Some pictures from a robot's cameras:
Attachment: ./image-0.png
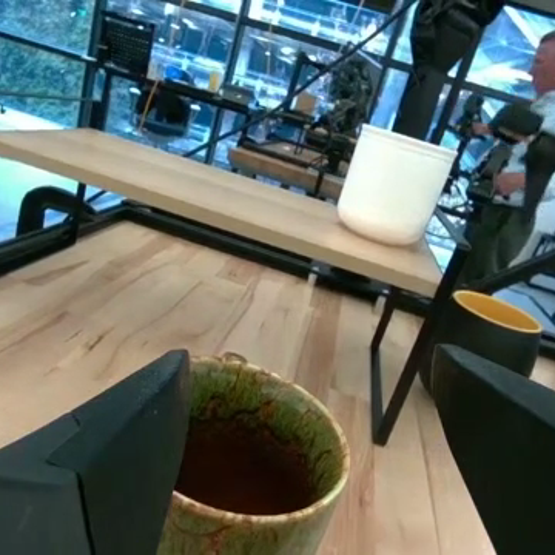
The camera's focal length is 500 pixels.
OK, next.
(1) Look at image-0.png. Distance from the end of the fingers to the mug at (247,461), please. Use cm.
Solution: 16.0 cm
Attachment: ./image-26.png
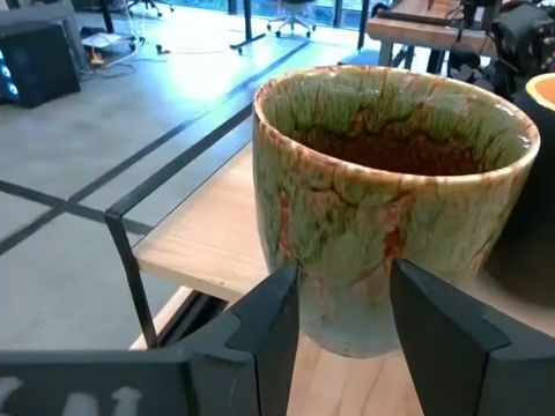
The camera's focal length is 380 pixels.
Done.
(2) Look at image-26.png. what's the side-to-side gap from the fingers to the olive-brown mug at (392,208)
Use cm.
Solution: 1.2 cm right
